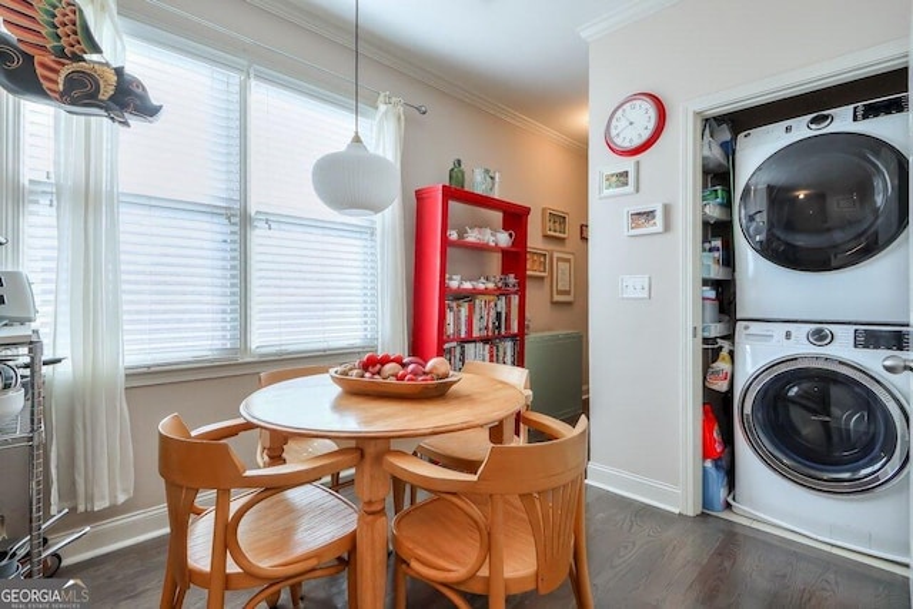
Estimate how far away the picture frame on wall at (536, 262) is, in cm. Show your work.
Endpoints: (537, 247), (537, 277)
True size ≈ 27.3 cm
Size in pixels = 277 - 247 = 30 px
Focal length ≈ 440 px
Distance = focal length · true size / size in pixels = 440 · 27.3 / 30 = 400.4 cm
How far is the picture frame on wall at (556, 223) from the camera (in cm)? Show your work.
Endpoints: (554, 209), (554, 238)
True size ≈ 28.6 cm
Size in pixels = 238 - 209 = 29 px
Distance = focal length · true size / size in pixels = 440 · 28.6 / 29 = 433.9 cm
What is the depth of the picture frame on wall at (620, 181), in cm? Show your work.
Endpoints: (598, 178), (637, 178)
True size ≈ 22.3 cm
Size in pixels = 637 - 598 = 39 px
Distance = focal length · true size / size in pixels = 440 · 22.3 / 39 = 251.6 cm
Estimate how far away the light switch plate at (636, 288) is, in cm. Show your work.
Endpoints: (619, 287), (650, 287)
True size ≈ 17.3 cm
Size in pixels = 650 - 619 = 31 px
Distance = focal length · true size / size in pixels = 440 · 17.3 / 31 = 245.5 cm
